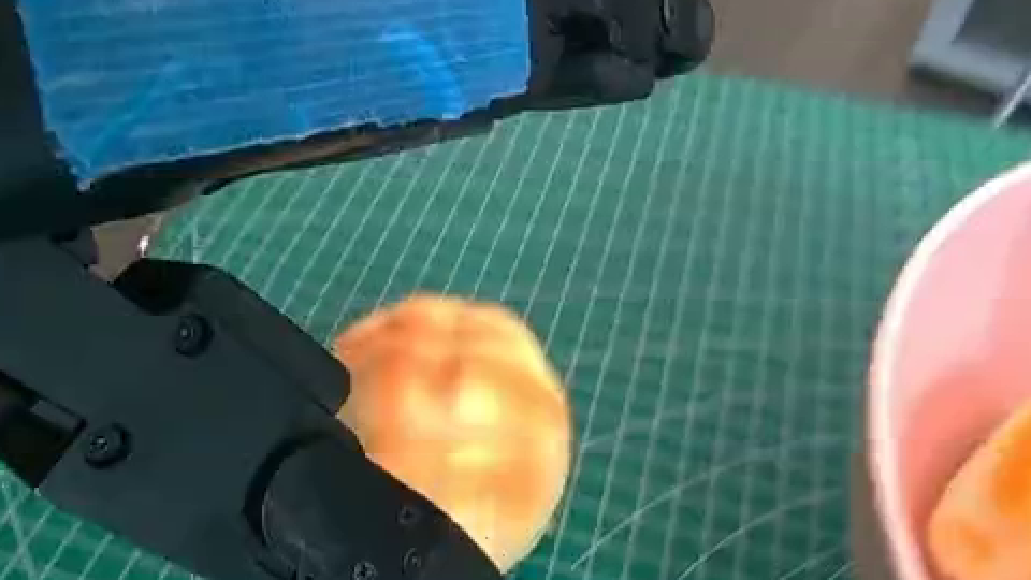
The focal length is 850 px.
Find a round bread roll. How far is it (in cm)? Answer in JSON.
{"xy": [458, 407], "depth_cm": 20.4}
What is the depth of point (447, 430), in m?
0.20
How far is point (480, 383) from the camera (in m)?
0.21
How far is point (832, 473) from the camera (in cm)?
25.0
